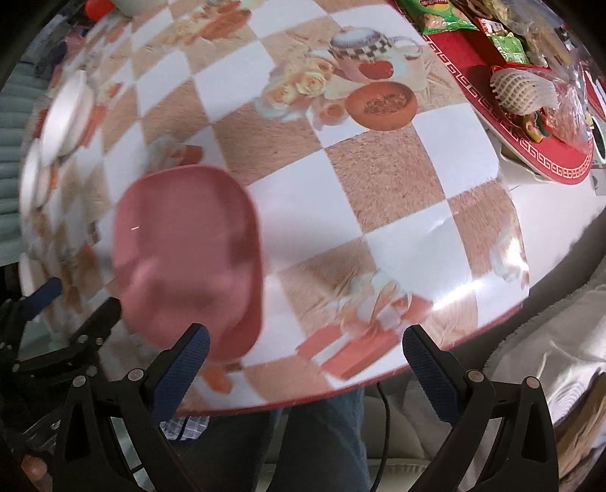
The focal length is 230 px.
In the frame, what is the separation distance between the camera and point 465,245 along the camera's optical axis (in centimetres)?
14.9

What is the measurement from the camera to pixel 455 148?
0.136 metres

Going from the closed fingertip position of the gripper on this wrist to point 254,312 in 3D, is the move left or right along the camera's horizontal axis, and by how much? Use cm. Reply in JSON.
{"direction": "left", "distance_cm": 4.1}

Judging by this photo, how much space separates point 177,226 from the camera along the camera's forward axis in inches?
6.58

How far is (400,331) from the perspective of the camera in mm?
166

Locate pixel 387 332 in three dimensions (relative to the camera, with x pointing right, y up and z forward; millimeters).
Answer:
(63, -60, 168)

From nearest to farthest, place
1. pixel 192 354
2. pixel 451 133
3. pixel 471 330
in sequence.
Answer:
pixel 192 354 → pixel 451 133 → pixel 471 330

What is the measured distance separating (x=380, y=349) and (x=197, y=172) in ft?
0.652

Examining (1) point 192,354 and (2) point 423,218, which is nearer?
(1) point 192,354

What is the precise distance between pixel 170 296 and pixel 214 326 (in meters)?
0.048

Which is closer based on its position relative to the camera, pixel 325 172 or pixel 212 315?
pixel 325 172

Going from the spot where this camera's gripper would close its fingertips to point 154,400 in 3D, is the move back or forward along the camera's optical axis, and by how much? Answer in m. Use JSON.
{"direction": "back", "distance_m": 0.077}

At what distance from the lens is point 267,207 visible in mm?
162

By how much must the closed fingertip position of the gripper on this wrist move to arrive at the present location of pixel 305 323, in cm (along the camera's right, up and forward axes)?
(-0.2, -1.6, 4.6)

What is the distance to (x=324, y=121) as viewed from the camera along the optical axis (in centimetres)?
14.5

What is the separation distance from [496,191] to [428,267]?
0.295 ft

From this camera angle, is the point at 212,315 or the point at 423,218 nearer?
the point at 423,218

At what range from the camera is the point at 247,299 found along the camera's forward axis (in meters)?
0.174

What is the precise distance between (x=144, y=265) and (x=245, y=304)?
10.0 cm

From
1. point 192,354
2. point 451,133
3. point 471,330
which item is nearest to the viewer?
point 192,354

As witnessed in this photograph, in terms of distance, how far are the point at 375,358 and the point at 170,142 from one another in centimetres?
25.3

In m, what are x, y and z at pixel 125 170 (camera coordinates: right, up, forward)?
(-0.179, 0.084, 0.167)

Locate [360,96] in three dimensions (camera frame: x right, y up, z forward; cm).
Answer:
(3.9, 11.7, 13.8)

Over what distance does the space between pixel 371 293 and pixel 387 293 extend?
1.2cm

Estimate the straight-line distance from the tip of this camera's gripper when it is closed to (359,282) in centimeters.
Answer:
5.3

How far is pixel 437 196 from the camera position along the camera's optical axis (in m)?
0.145

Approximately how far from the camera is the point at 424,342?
0.281 ft
